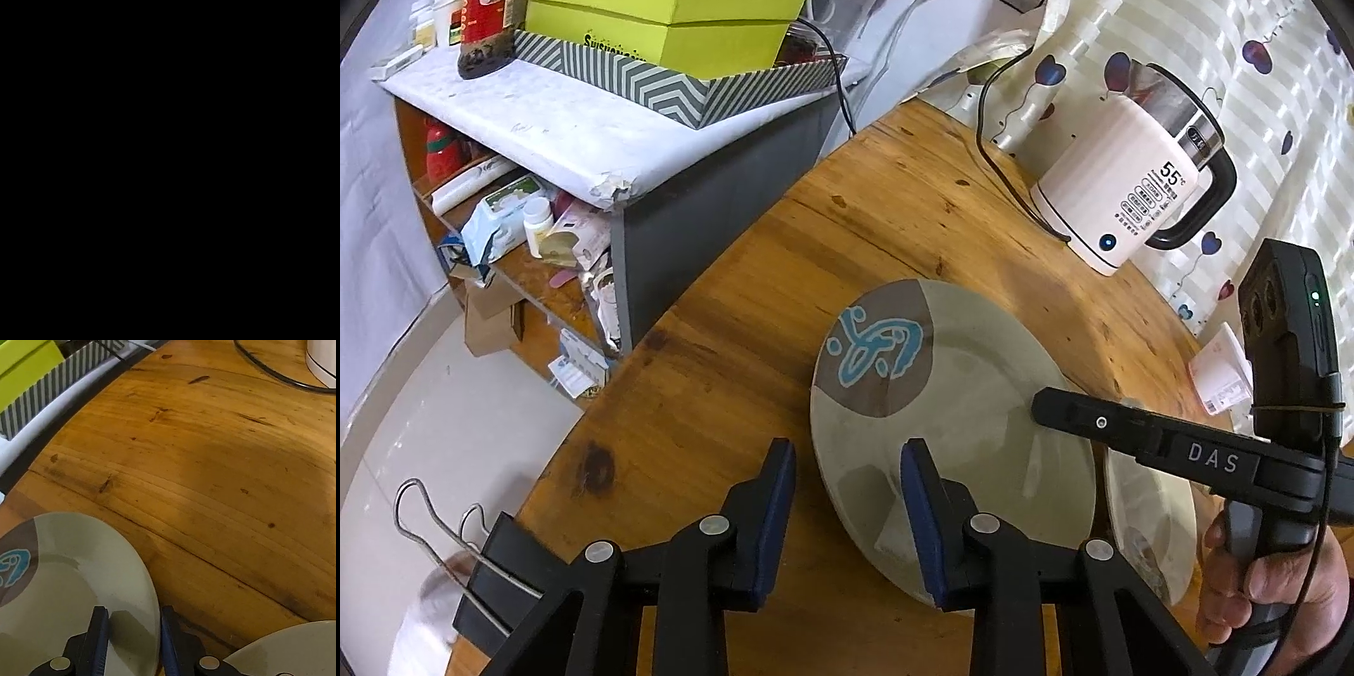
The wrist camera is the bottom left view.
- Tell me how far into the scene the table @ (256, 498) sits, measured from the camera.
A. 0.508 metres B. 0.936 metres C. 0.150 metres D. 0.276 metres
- C.
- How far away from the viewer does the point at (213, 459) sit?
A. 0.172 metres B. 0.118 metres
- A.
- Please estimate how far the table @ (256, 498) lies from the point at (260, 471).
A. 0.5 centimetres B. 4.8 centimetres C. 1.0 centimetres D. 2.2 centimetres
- D.
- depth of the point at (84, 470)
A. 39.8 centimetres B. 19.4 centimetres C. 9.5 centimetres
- B.
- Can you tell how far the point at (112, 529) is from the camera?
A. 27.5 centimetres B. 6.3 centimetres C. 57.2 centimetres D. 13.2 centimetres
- D.
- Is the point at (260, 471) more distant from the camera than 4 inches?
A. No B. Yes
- B.
